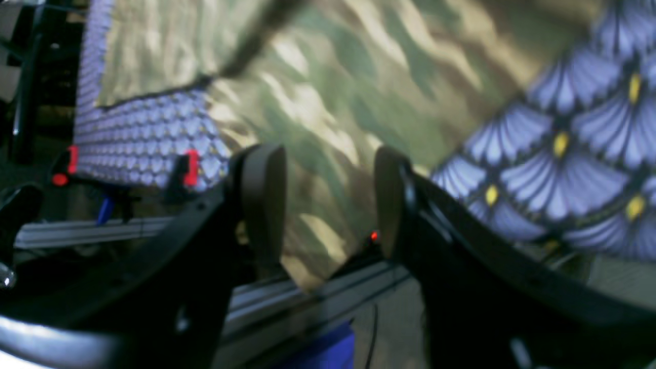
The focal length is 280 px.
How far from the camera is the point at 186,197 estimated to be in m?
0.264

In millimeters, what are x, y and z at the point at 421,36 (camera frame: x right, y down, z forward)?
(44, -69, 131)

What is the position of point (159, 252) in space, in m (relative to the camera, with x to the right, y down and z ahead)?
(-0.039, 0.016, 0.065)

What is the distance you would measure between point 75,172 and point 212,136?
21.95 inches

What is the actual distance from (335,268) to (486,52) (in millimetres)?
123

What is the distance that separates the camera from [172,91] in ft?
1.022

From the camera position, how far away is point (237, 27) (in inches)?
8.46

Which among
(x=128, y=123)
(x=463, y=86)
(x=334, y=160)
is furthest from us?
(x=128, y=123)

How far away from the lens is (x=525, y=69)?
106 millimetres

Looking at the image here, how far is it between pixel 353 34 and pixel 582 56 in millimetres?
100

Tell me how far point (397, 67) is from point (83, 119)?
71.2cm

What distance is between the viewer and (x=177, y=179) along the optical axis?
25.6cm

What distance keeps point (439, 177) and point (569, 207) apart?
0.045 metres

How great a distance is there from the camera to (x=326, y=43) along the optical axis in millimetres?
163

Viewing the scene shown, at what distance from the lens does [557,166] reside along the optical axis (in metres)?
0.098

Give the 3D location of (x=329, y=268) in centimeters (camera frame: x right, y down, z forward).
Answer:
(0.1, 4.7, 15.5)

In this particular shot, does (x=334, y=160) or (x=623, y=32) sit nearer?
(x=623, y=32)

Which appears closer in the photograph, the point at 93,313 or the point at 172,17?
the point at 93,313

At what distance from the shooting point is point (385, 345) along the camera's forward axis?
0.905m

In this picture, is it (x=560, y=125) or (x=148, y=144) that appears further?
(x=148, y=144)

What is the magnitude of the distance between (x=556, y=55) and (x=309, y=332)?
30.2cm

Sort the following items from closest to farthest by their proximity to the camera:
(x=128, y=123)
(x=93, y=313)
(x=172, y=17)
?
(x=93, y=313)
(x=172, y=17)
(x=128, y=123)

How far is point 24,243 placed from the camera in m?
0.694
